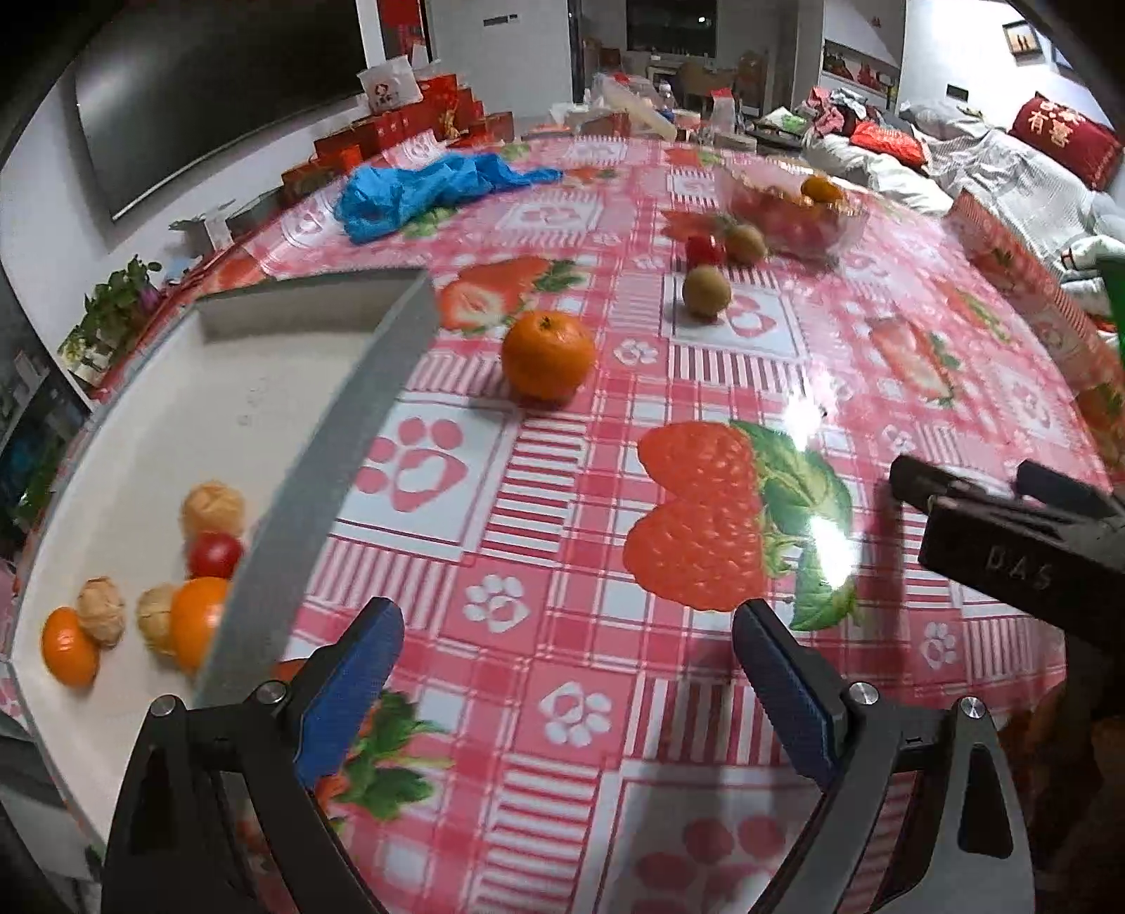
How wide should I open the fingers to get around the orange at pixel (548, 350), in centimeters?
~3.4 centimeters
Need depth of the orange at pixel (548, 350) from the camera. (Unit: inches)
~6.0 inches
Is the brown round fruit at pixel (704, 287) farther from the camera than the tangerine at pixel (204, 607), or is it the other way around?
the brown round fruit
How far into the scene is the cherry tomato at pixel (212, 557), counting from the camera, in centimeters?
~11.2 centimeters
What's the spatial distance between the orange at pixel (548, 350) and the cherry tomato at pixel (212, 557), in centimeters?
~14.4 centimeters
